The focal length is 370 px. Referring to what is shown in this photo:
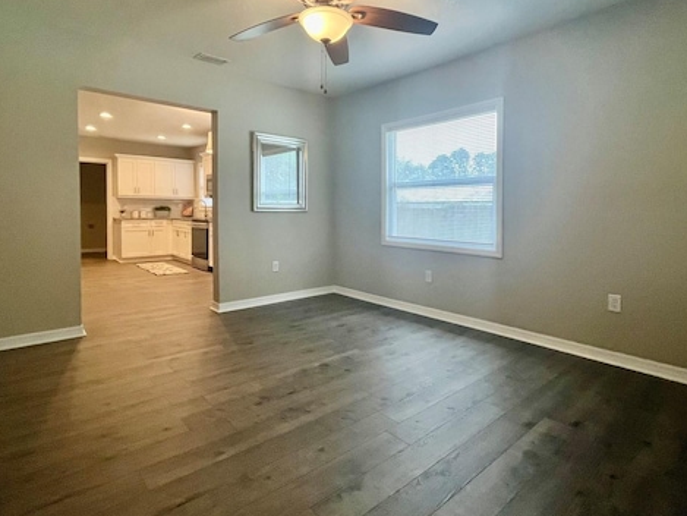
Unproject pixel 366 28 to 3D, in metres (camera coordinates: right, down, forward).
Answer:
(0.20, -1.89, 2.88)

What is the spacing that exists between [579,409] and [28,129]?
4.39m

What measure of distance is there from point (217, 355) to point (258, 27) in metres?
2.35

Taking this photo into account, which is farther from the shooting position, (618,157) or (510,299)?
(510,299)

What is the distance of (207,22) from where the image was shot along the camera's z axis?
286cm

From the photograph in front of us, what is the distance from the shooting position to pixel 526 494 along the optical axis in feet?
5.09

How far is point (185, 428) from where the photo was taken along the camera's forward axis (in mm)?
2035

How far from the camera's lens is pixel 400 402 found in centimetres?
227

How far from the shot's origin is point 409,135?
4.10m

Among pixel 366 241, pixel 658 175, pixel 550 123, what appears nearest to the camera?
pixel 658 175

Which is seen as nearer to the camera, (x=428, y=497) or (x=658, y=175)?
(x=428, y=497)

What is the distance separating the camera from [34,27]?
9.50 feet

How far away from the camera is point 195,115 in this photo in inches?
229

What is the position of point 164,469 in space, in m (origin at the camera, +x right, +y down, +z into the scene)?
(-0.76, 0.89, 1.73)

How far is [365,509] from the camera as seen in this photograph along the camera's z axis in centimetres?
150

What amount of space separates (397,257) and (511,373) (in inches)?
76.4

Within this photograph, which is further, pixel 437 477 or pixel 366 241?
pixel 366 241

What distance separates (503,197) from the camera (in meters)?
3.25

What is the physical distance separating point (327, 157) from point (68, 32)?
114 inches

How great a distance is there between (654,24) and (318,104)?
3.47m

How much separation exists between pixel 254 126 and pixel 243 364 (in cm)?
271

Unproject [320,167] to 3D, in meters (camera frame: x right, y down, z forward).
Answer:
(-0.30, -1.23, 4.90)

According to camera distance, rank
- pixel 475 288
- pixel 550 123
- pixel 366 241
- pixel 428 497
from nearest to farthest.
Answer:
pixel 428 497 < pixel 550 123 < pixel 475 288 < pixel 366 241
